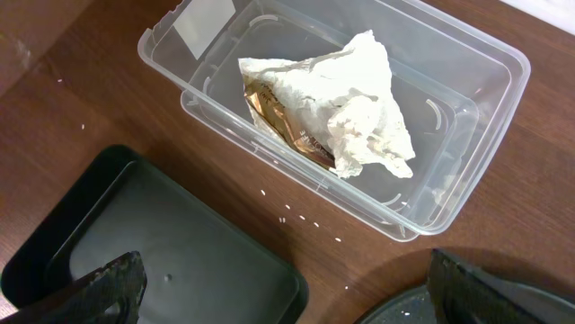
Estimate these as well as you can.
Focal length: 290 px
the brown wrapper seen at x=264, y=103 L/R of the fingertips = left
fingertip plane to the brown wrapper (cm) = 26.2
